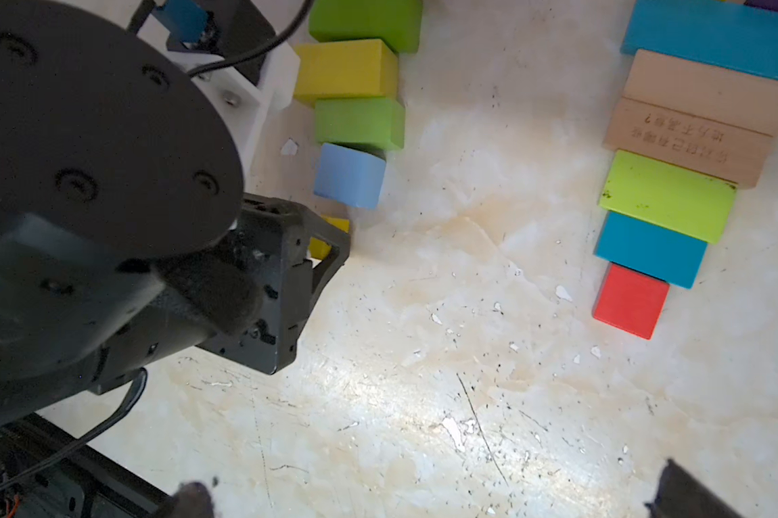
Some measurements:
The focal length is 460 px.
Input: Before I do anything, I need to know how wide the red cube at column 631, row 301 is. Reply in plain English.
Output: Width-wise, the red cube at column 631, row 301 comes in at 32 millimetres.
